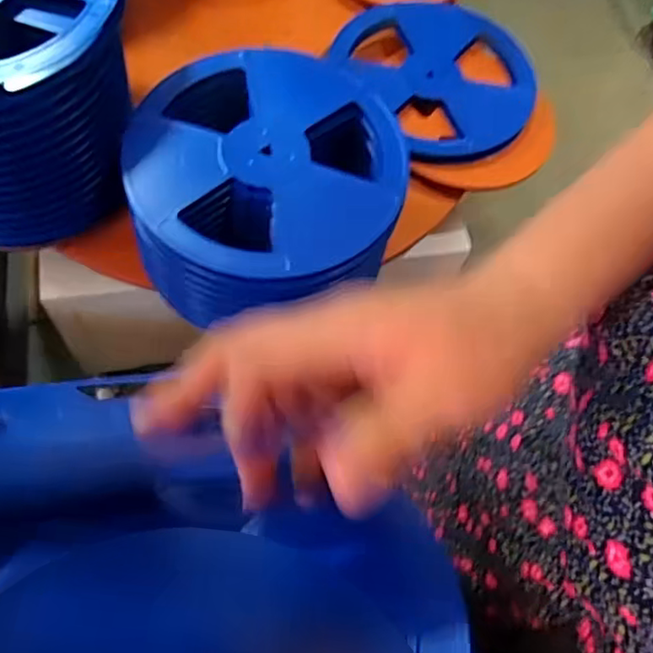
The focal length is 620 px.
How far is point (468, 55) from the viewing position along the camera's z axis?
1033 millimetres

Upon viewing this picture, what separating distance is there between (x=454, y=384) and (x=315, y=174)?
521 millimetres

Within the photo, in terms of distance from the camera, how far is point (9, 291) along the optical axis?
118.2 centimetres

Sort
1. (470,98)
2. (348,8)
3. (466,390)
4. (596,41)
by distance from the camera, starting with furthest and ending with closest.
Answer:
(596,41) > (348,8) > (470,98) > (466,390)

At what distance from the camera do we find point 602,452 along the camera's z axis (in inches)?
10.10

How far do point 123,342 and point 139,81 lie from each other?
46.4 centimetres

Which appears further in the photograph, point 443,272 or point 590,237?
point 443,272

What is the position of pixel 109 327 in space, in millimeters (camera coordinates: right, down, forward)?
(-363, 3, 1007)

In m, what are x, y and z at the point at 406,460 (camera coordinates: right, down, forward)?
(0.026, 0.046, 0.211)

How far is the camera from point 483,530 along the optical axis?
16.92 inches

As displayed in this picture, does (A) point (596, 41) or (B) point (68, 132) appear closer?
(B) point (68, 132)

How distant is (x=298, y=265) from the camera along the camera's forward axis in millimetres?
658

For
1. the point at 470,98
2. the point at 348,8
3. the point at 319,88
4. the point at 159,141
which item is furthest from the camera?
the point at 348,8

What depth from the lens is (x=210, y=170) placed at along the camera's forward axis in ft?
2.267

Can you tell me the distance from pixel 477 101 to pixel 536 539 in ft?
2.583

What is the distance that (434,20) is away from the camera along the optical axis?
3.426 feet

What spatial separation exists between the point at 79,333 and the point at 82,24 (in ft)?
1.662

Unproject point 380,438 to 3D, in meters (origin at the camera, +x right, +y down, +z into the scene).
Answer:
(0.018, 0.038, 0.210)

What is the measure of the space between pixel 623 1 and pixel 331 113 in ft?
4.809

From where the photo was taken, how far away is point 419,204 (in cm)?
97.2

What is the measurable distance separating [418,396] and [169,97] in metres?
0.630

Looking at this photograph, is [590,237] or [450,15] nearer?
[590,237]

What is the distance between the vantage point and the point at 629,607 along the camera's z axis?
9.31 inches
